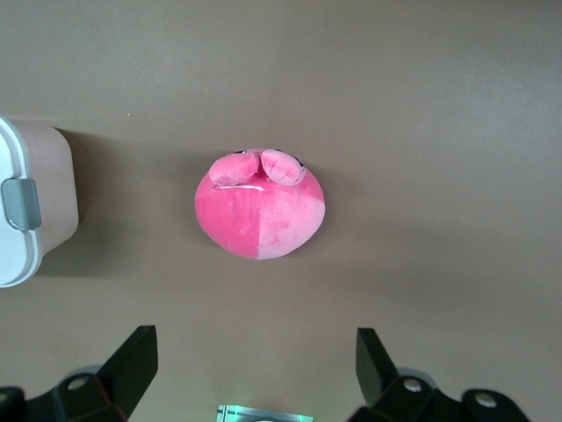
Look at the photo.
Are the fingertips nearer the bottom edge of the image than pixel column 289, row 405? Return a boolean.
False
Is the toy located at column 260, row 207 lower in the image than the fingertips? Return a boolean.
False
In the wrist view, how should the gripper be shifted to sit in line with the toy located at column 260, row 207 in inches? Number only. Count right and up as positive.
[-0.6, 1.4]
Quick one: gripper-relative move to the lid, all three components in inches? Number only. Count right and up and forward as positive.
[-12.3, 1.1, 10.3]
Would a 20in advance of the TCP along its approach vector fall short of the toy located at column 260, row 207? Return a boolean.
False
